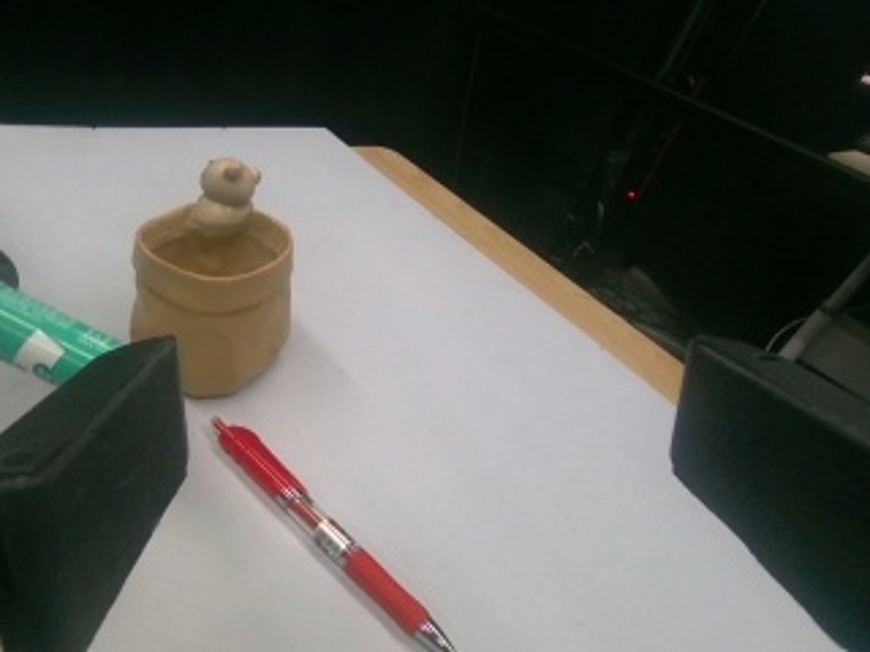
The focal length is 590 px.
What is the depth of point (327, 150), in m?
0.62
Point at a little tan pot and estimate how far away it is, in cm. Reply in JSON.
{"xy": [213, 292], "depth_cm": 26.1}
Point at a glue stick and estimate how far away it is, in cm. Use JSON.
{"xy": [17, 330], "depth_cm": 20.8}
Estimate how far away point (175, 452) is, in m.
0.09
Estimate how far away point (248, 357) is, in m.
0.30
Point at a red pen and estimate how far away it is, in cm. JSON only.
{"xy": [240, 441], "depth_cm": 27.7}
